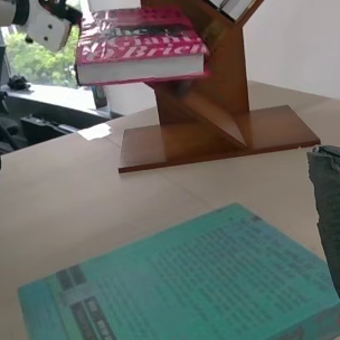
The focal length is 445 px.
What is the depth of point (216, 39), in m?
0.59
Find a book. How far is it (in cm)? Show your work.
Location: (141, 48)
Edge pixels: (77, 48), (203, 42)
Size in pixels = sqrt((203 - 77)^2 + (48 - 42)^2) = 126 px
Physical size ≈ 15.2 cm
Depth = focal length * physical size / size in pixels = 445 * 15.2 / 126 = 53.7 cm
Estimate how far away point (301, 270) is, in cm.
34.3
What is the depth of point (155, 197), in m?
0.55
